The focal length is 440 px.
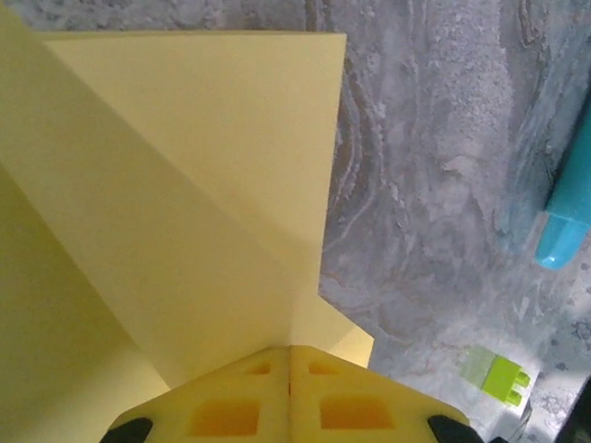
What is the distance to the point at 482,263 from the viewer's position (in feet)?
0.842

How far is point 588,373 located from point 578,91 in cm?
49.0

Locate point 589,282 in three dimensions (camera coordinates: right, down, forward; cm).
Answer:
(40.3, 8.4, 61.7)

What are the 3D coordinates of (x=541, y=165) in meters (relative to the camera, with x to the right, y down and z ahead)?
(0.154, -0.035, 0.279)

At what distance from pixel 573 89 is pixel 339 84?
9.38 inches

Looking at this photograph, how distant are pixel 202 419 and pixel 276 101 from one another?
0.066 metres

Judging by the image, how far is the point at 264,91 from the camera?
9.6 cm

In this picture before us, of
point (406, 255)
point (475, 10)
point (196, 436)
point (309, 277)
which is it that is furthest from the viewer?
point (406, 255)

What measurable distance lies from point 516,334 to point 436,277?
237 millimetres

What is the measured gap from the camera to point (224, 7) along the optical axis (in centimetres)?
8.3

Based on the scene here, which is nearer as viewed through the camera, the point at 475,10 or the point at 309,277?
the point at 309,277

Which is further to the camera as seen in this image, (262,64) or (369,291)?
(369,291)

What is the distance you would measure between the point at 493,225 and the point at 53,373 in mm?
231

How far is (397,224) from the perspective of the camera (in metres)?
0.165

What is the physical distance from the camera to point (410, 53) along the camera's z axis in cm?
13.4

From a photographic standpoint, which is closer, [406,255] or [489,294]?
[406,255]

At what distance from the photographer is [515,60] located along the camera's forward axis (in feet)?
0.642

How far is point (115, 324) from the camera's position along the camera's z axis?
0.087 meters

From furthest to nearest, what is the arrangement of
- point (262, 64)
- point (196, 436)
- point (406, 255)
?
point (406, 255), point (262, 64), point (196, 436)

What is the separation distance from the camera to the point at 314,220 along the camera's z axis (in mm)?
124

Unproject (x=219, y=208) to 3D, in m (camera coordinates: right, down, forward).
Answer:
(-0.017, -0.003, 0.098)

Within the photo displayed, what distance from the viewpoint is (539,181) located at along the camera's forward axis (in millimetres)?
291

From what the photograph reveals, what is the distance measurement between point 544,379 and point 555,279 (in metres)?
0.277
